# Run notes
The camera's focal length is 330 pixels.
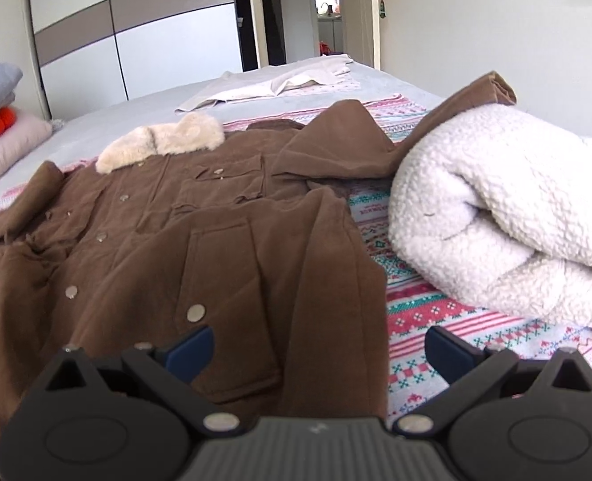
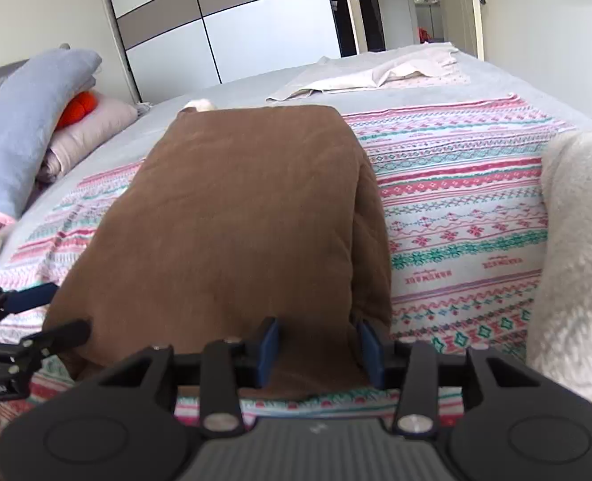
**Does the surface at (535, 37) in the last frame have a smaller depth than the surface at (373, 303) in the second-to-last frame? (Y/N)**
N

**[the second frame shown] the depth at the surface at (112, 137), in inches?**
approx. 48.8 inches

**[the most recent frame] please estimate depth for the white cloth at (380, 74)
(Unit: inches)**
approx. 34.3 inches

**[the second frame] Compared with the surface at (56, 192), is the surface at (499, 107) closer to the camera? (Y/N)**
Y

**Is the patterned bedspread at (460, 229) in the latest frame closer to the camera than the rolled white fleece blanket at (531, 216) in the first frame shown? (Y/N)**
N

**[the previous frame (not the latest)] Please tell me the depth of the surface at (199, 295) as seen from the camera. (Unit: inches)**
approx. 8.8 inches

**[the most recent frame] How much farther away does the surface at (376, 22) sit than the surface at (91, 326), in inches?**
approx. 114.8 inches

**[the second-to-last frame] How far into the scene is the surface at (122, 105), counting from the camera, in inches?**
approx. 50.2 inches

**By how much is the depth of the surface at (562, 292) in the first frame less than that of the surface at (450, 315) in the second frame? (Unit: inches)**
2.4 inches

